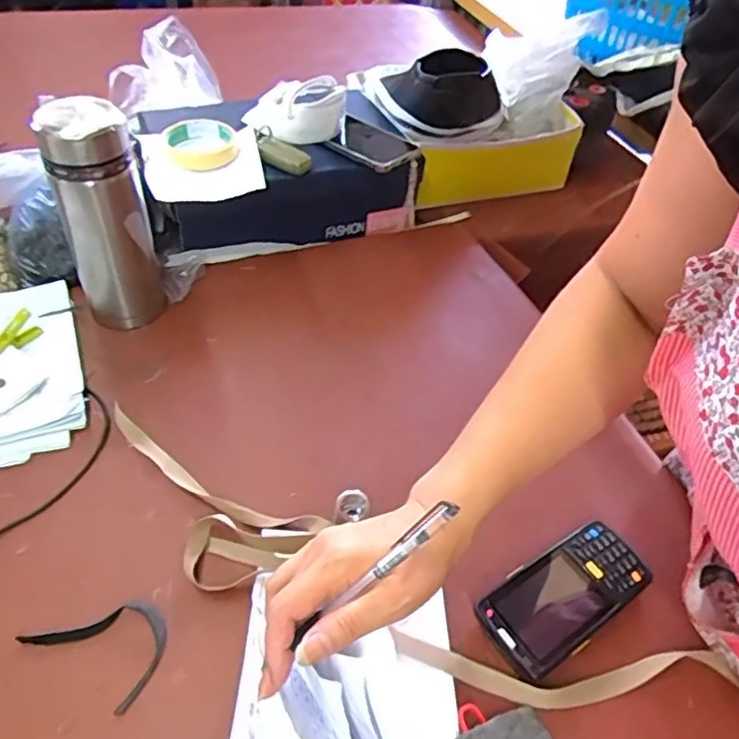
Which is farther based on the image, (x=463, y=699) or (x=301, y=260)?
(x=301, y=260)

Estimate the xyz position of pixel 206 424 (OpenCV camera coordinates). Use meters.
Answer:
(-0.160, 0.054, 0.610)

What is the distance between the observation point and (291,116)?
746mm

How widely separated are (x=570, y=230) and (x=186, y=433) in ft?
2.059

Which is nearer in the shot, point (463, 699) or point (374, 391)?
point (463, 699)

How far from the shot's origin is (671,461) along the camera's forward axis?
599 millimetres

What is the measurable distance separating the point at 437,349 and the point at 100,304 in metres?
0.376

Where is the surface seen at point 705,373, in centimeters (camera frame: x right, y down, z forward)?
(14.4, 0.2, 26.6)

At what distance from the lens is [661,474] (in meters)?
0.588

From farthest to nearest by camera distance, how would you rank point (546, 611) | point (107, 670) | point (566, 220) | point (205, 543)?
point (566, 220) > point (546, 611) > point (205, 543) > point (107, 670)

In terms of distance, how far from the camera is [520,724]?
0.435m

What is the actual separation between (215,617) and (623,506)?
372mm

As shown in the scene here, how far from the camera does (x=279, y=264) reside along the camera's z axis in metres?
0.788

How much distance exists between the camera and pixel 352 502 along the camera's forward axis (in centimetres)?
52.0

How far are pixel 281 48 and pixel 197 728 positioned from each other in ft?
4.085

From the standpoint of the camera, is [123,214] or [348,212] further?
[348,212]

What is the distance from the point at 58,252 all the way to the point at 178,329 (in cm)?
17.4

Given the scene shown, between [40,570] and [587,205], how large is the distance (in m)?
0.835

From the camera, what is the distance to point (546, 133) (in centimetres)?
89.1

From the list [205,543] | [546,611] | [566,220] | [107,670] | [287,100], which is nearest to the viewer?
[107,670]

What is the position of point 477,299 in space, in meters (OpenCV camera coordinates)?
(0.131, -0.085, 0.754)

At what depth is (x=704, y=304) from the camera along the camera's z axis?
0.875 ft

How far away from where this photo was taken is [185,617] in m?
0.478
